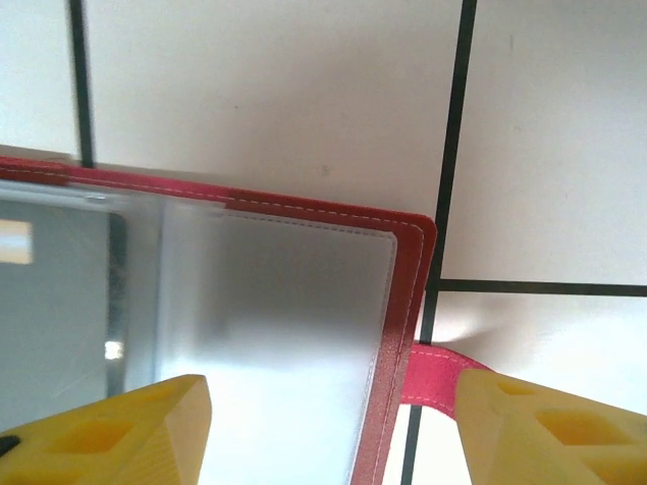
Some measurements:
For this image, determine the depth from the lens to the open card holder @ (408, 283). Approx. 118 mm.
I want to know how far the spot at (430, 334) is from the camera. Approx. 129 mm.
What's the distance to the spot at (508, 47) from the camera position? Approx. 110 mm.
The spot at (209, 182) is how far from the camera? Approx. 112 mm.
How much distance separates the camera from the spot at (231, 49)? Approx. 104 mm.
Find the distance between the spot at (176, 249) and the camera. Approx. 110 mm.
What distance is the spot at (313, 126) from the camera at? Approx. 111 mm.
